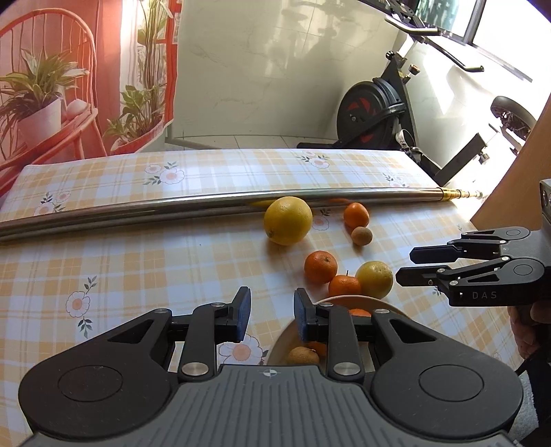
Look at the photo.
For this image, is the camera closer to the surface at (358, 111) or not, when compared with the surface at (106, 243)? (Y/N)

N.

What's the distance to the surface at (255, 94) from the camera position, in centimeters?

128.1 centimeters.

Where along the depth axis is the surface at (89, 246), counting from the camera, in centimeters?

25.5 centimeters.

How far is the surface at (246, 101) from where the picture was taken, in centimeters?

129.9 centimeters.

